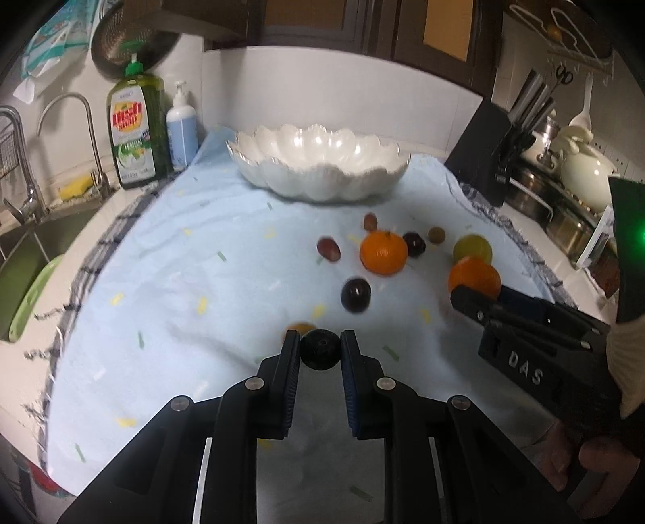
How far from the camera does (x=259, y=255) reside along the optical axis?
0.786 ft

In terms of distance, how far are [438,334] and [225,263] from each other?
0.203 m

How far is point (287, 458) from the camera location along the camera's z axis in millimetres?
112

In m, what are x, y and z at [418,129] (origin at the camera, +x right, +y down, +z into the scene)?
(0.242, -0.351, 0.496)

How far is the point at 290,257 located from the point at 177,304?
0.380ft

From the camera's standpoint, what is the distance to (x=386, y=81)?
1.329 feet

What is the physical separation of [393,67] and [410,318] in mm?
525

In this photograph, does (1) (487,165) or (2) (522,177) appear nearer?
(1) (487,165)

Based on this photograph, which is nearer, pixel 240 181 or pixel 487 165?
pixel 240 181

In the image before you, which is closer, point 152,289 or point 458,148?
point 152,289

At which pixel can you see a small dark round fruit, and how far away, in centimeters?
(321, 355), 11.2 centimeters

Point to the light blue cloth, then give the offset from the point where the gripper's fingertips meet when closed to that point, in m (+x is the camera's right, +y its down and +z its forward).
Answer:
(169, 282), offset (-0.138, -0.026, 0.069)

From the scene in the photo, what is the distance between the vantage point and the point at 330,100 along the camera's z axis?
430mm

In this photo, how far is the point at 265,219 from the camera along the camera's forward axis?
11.31 inches

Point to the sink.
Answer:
(32, 242)

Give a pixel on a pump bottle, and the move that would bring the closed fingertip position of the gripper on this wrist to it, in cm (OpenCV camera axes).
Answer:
(182, 129), offset (-25.2, -29.9, 21.6)

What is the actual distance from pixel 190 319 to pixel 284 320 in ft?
0.248

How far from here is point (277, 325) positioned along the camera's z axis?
18.4cm

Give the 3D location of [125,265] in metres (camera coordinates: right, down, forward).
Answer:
(-0.208, -0.009, 0.206)

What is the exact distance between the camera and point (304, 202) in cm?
32.7

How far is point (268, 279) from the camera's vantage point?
0.217 m

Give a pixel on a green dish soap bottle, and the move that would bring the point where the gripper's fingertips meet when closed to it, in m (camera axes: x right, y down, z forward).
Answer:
(135, 129), offset (-0.318, -0.285, 0.154)
